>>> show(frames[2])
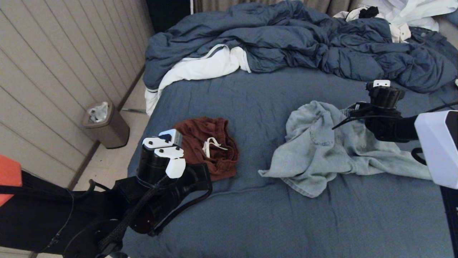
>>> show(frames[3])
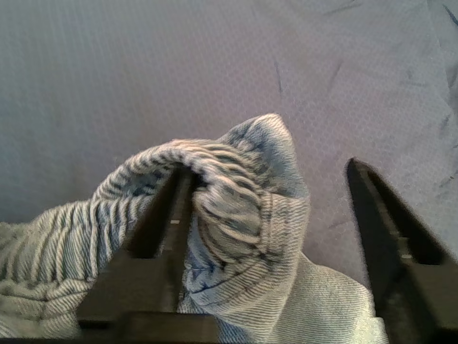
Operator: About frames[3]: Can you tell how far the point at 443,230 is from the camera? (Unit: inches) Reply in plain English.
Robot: Its depth is about 11.8 inches.
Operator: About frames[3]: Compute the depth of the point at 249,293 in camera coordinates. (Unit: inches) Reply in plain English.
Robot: It's 4.8 inches away.
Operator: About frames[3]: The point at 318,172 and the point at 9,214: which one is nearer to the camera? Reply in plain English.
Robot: Closer: the point at 9,214
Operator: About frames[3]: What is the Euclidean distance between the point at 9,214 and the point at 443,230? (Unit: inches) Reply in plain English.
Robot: Around 14.8 inches, point to point.
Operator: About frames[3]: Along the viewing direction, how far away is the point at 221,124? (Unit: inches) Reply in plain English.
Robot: Somewhere near 10.7 inches.
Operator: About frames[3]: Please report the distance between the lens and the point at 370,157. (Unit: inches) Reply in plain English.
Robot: Approximately 12.2 inches.
